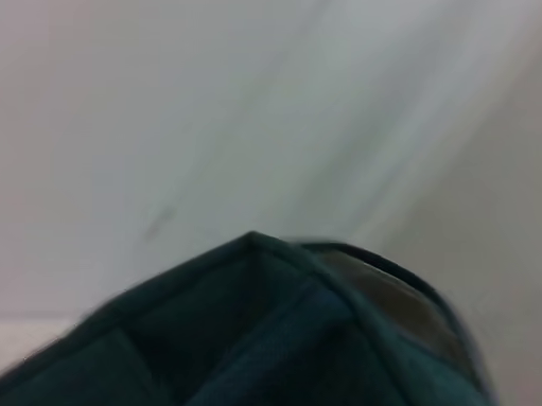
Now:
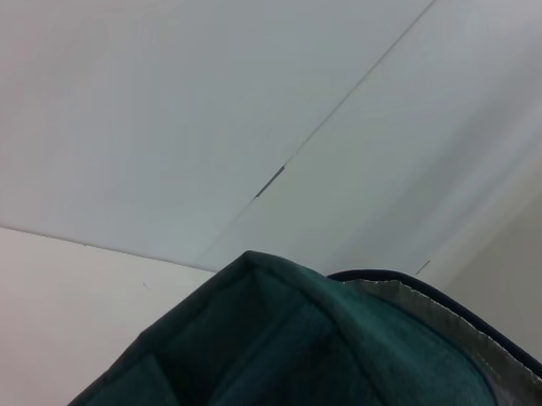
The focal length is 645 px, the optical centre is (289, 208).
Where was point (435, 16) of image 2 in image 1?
[302, 44]
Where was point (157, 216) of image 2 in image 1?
[46, 278]
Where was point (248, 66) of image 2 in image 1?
[117, 123]
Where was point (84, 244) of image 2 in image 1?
out of view
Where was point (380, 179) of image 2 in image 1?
[277, 197]
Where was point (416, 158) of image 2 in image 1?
[309, 171]
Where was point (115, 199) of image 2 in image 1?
out of view
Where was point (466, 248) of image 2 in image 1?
[376, 239]
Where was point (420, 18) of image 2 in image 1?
[287, 49]
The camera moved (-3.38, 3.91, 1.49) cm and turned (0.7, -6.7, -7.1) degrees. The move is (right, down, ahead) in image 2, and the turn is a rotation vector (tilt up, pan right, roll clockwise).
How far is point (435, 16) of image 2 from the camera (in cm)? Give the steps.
Same point in image 1: (302, 44)
Lens distortion: small
With the camera's turn undone = (302, 44) rotated by (-0.7, 6.7, 7.1) degrees = (398, 58)
Shift in y = 58 − 16 = 42 px
Pixels from centre = 58 − 208 = -150 px
Depth = (focal length × move down − pixels from centre × move ahead) / shift = (645 × 3.91 − (-150) × 1.49) / 42 = (2521.95 − (-223.5)) / 42 = 2745.45 / 42 = 65.4 cm
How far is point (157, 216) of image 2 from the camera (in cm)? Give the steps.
Same point in image 1: (46, 278)
Lens distortion: small
With the camera's turn undone = (46, 278) rotated by (-0.7, 6.7, 7.1) degrees = (122, 258)
Shift in y = 258 − 216 = 42 px
Pixels from centre = 258 − 208 = 50 px
Depth = (focal length × move down − pixels from centre × move ahead) / shift = (645 × 3.91 − 50 × 1.49) / 42 = (2521.95 − 74.5) / 42 = 2447.45 / 42 = 58.3 cm
